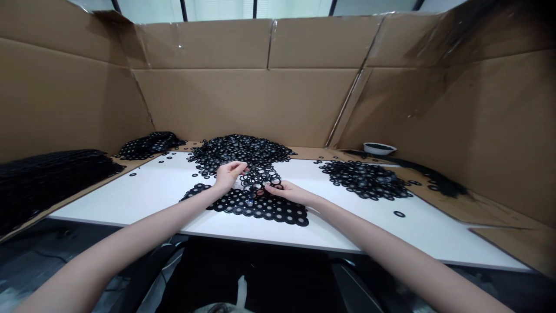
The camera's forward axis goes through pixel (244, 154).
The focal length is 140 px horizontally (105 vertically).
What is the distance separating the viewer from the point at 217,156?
515mm

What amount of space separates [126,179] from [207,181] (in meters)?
0.250

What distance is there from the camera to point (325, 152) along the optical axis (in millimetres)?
659

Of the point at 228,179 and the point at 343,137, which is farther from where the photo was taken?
the point at 343,137

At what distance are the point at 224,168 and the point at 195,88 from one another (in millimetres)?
567

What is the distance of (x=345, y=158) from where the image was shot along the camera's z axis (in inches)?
23.45

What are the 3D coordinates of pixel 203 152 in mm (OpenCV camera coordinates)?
(-175, -14, 575)

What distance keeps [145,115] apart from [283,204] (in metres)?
0.838

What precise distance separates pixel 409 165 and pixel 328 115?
406 mm

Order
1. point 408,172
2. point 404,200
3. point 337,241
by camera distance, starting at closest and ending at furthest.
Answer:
point 337,241 < point 404,200 < point 408,172

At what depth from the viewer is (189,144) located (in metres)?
0.737

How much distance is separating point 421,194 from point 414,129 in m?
0.393

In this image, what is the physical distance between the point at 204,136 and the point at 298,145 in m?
0.517

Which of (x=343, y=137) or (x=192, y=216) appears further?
(x=343, y=137)

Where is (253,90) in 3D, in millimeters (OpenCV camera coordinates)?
(36, -380, 597)

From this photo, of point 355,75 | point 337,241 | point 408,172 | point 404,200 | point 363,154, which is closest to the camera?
point 337,241

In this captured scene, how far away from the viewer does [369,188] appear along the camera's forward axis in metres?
0.381

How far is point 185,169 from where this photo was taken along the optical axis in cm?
48.4

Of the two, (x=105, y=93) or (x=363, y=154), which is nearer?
(x=105, y=93)

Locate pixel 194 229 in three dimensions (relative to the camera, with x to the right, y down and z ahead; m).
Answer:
(-0.098, 0.190, 0.263)

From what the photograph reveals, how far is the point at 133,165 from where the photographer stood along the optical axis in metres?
0.500

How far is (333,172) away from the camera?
472 millimetres

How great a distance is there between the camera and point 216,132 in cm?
74.3
